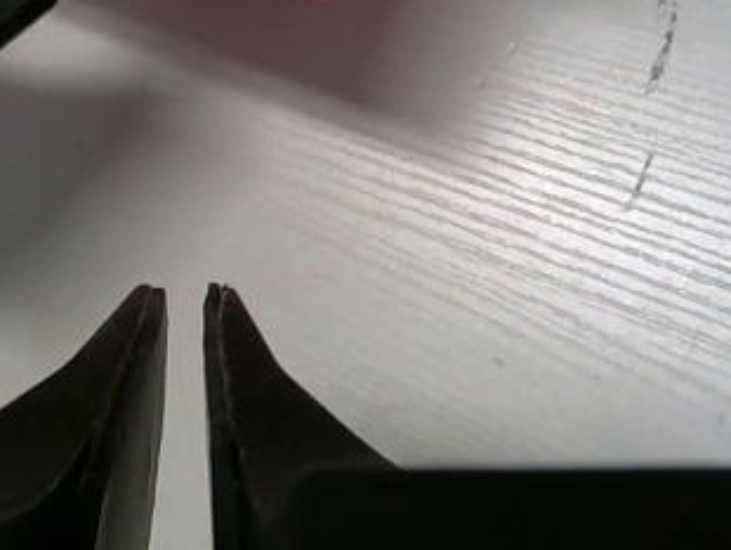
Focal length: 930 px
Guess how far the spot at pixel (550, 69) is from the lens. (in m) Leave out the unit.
0.268
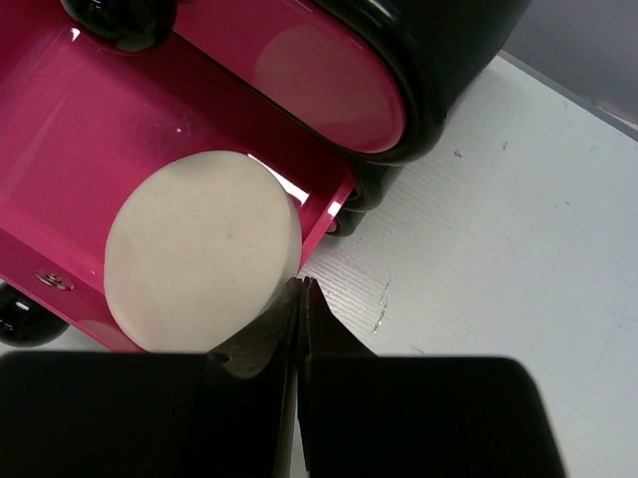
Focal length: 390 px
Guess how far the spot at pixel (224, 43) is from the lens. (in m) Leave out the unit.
0.122
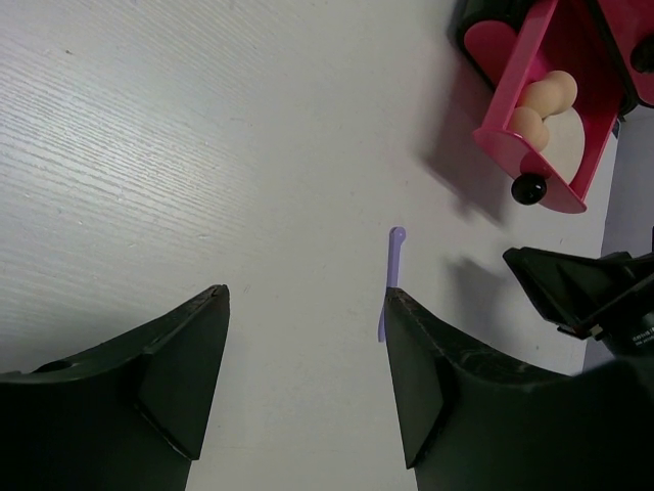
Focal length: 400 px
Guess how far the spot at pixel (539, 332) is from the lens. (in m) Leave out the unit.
0.561
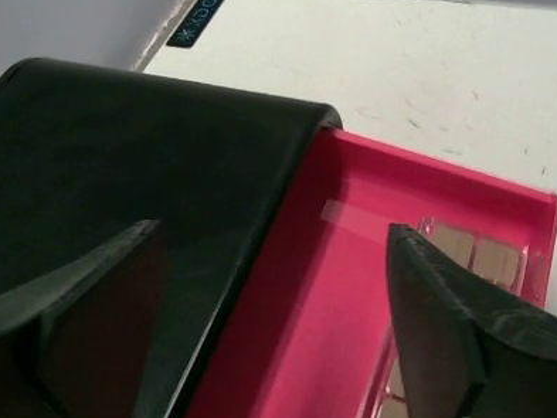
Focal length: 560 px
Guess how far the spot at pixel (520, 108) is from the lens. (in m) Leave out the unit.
0.453
